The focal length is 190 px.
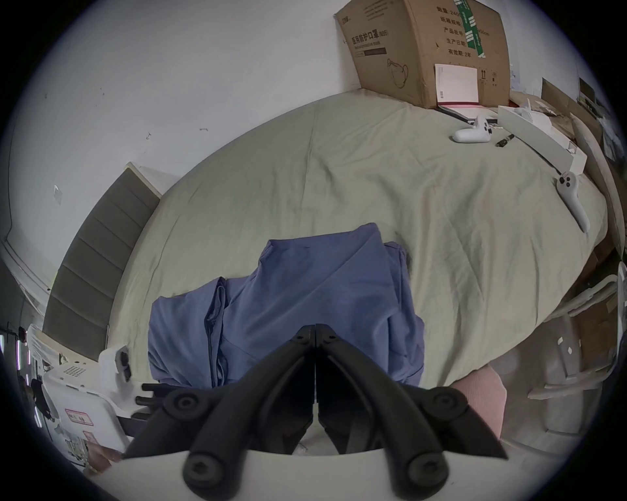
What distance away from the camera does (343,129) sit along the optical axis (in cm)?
43.7

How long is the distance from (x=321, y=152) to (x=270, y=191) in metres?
0.151

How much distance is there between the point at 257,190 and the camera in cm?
39.4

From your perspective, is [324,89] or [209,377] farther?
[324,89]

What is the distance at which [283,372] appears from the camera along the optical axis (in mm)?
62

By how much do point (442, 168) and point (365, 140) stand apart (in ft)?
0.627

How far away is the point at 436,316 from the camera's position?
150 mm

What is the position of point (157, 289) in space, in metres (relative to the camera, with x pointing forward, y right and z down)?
(0.358, -0.396, 0.099)

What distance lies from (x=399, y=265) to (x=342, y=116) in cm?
56.2

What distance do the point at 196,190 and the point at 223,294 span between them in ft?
1.902

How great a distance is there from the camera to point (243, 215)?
0.361 metres

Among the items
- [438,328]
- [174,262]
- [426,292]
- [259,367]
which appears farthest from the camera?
[174,262]

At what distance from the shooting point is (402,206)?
23.3 cm

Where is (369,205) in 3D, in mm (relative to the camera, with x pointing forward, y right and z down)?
(256, 81, -66)

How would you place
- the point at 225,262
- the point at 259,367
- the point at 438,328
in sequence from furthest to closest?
the point at 225,262 → the point at 438,328 → the point at 259,367

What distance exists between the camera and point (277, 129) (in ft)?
2.140

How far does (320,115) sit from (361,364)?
30.01 inches

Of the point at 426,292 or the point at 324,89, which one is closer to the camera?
the point at 426,292

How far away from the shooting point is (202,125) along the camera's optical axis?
0.778 metres

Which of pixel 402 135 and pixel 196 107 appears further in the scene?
pixel 196 107

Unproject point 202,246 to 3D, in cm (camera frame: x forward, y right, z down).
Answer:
(36.3, -24.5, -1.0)

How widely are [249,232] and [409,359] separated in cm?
30.5

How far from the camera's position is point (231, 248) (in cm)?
31.6
